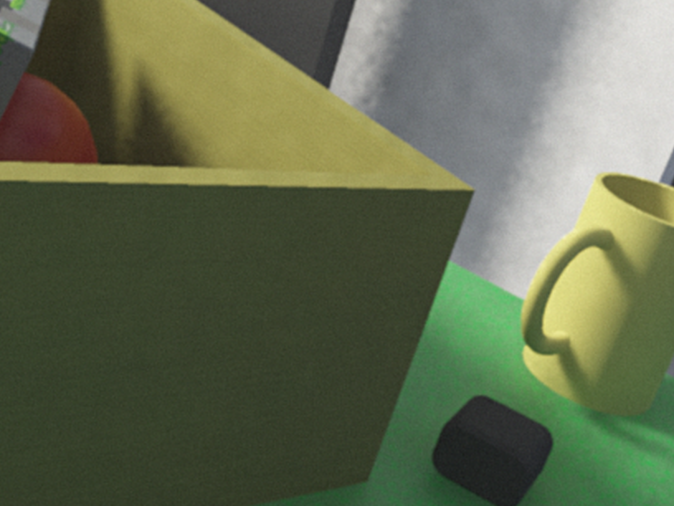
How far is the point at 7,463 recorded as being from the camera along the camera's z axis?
0.963 feet

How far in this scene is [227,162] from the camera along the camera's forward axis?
44.6 cm

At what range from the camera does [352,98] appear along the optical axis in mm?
2274

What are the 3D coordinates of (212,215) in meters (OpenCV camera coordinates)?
(-0.034, -0.010, 0.292)

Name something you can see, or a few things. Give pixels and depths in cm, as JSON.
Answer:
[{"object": "mug", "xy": [620, 293], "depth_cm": 48.0}, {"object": "charger", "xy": [493, 450], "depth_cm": 39.9}]

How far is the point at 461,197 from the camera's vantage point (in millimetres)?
347

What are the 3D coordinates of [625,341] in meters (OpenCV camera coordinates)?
(0.131, 0.040, 0.486)

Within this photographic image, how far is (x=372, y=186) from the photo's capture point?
1.060 feet

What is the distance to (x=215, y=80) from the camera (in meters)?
0.452

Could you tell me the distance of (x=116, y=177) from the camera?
271 millimetres

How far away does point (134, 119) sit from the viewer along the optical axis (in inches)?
20.03
